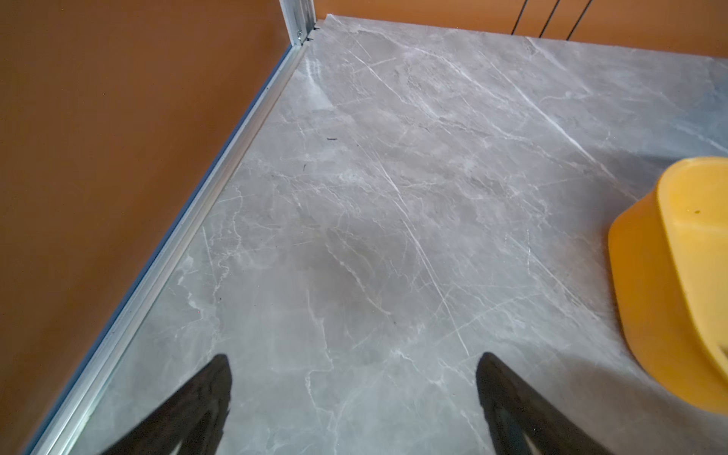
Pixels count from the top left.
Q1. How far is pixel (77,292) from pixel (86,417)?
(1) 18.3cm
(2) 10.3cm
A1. 2

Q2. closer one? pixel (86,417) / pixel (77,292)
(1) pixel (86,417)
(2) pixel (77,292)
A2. 1

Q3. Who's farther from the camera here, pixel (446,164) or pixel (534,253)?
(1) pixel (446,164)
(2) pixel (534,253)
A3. 1

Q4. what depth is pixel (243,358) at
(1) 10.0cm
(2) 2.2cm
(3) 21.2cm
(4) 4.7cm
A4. 3

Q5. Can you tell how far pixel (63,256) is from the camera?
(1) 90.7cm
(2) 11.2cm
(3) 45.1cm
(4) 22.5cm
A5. 4

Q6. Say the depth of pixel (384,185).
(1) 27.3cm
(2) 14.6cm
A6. 1

